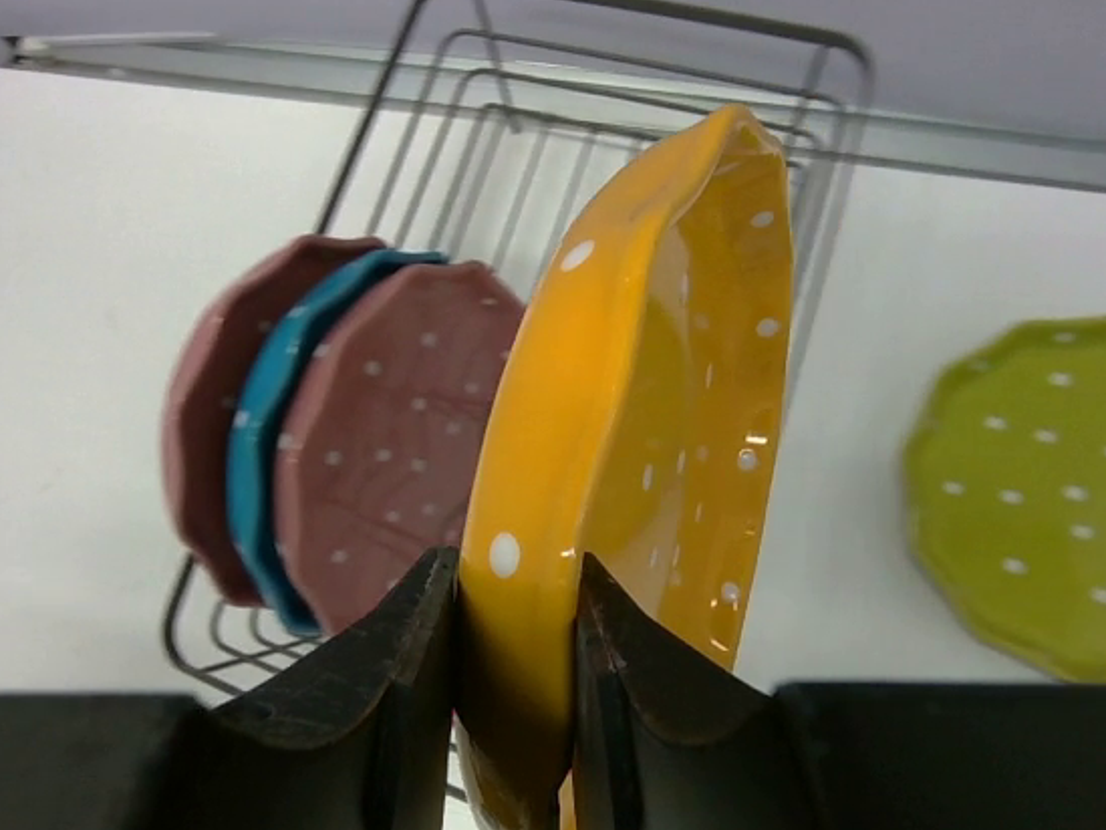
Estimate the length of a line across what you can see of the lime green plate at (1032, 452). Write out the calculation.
True span ≈ 18.2 cm
Opposite edges: (1032, 323), (1032, 663)
Span in the image = 663 - 323 = 340 px
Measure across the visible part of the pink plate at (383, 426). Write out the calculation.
True span ≈ 16.7 cm
Opposite edges: (328, 629), (432, 267)
Span in the image = sqrt((432 - 328)^2 + (629 - 267)^2) = 377 px
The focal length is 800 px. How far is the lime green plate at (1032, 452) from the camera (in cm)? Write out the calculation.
Distance = focal length * true span / span in the image = 800 * 18.2 / 340 = 42.8 cm
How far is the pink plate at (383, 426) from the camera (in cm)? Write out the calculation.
Distance = focal length * true span / span in the image = 800 * 16.7 / 377 = 35.4 cm
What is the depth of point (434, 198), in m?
0.539
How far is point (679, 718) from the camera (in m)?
0.070
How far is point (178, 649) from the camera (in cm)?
50.1
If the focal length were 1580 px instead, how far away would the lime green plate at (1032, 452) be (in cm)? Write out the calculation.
Distance = focal length * true span / span in the image = 1580 * 18.2 / 340 = 84.6 cm
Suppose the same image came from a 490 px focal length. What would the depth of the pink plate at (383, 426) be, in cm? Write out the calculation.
Distance = focal length * true span / span in the image = 490 * 16.7 / 377 = 21.7 cm
